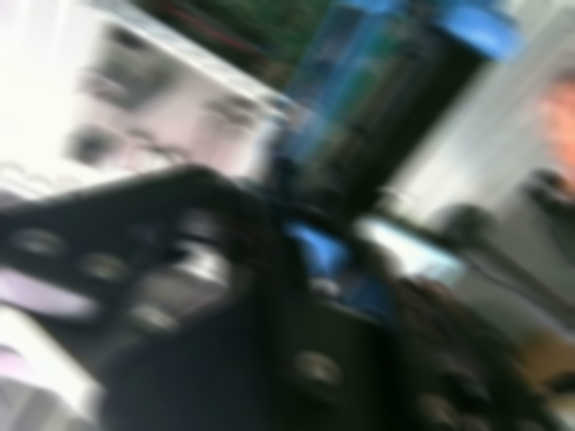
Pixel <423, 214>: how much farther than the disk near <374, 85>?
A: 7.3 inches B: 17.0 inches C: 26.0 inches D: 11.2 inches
B

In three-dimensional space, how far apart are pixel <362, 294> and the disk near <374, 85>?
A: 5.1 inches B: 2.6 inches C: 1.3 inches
B

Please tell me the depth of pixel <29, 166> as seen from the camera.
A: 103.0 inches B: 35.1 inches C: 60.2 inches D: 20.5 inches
D

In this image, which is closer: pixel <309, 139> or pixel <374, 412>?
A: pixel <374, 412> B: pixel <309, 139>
A

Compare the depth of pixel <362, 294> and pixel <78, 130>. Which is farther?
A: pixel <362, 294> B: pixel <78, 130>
B

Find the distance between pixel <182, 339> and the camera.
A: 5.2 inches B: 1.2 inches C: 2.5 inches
C

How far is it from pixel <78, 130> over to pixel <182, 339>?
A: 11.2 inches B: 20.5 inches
B

